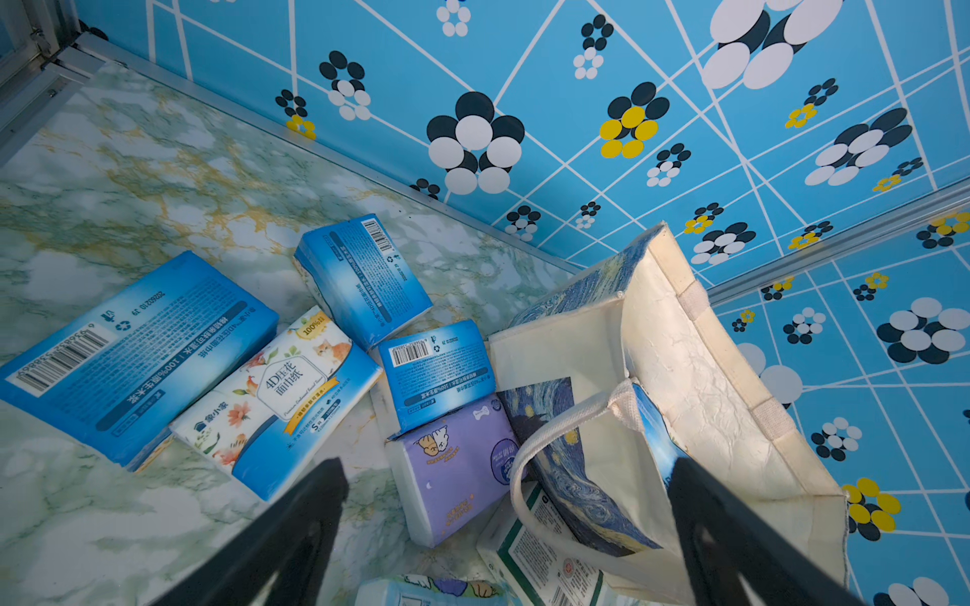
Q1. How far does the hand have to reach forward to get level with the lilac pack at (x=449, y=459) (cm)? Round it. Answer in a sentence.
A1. The lilac pack at (x=449, y=459) is 18 centimetres ahead.

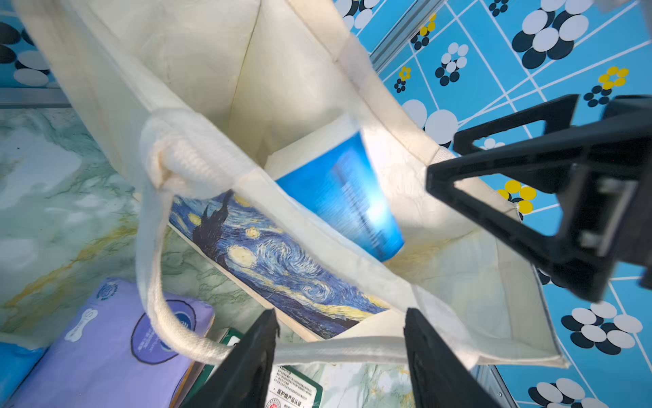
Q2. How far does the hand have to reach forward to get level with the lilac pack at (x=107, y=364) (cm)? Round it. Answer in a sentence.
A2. The lilac pack at (x=107, y=364) is 4 centimetres ahead.

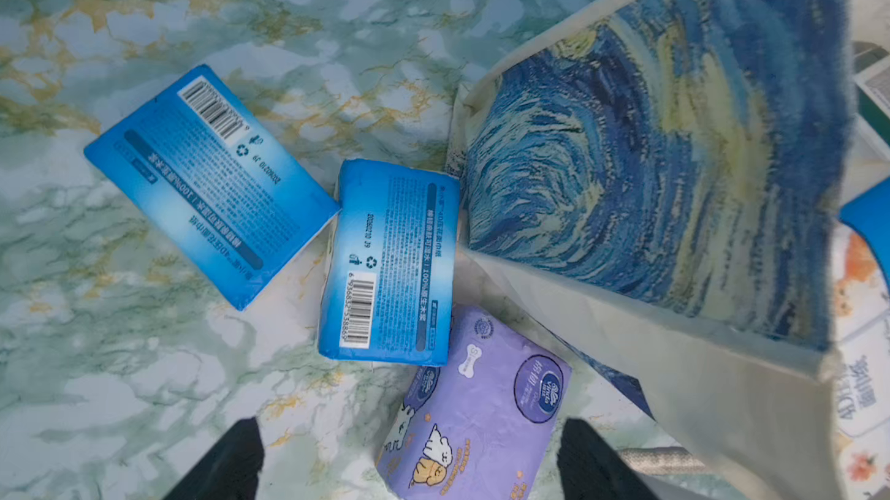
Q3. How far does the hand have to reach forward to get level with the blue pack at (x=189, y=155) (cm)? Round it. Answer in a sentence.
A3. The blue pack at (x=189, y=155) is 18 centimetres ahead.

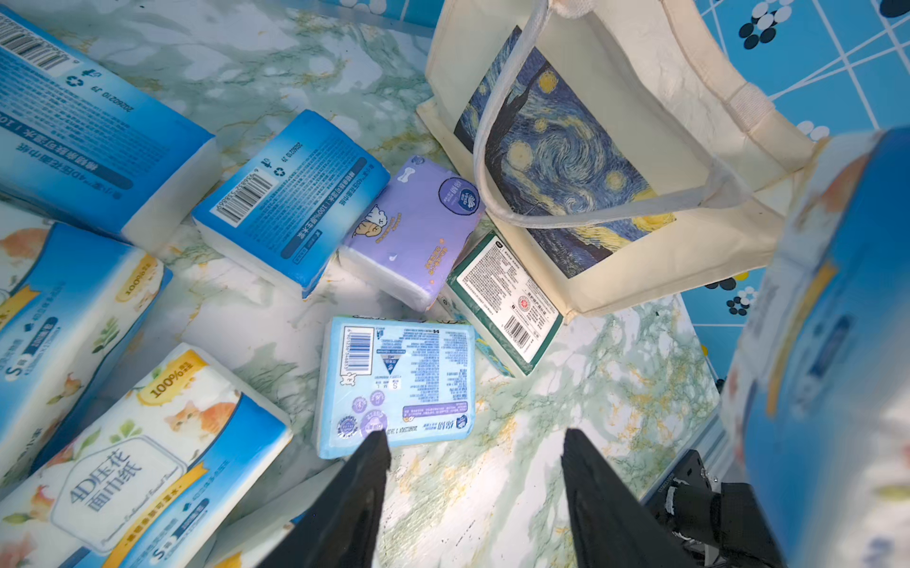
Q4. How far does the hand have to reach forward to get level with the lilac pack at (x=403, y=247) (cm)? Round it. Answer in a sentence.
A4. The lilac pack at (x=403, y=247) is 21 centimetres ahead.

